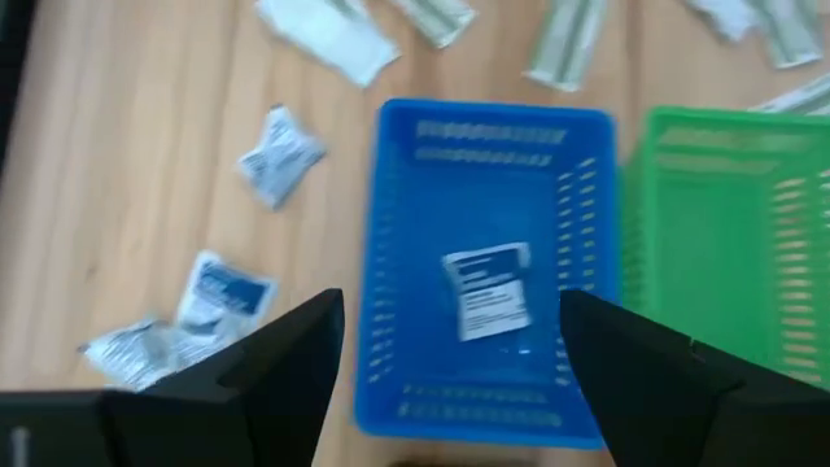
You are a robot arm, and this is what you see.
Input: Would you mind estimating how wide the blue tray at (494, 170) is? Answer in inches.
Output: 4.4 in
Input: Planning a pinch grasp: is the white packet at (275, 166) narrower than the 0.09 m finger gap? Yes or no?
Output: yes
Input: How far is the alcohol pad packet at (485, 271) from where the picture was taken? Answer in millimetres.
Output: 239 mm
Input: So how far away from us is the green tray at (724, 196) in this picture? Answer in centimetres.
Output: 24.8 cm
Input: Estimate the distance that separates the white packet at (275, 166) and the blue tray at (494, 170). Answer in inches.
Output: 5.1 in
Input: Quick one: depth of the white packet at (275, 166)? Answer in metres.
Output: 0.248 m
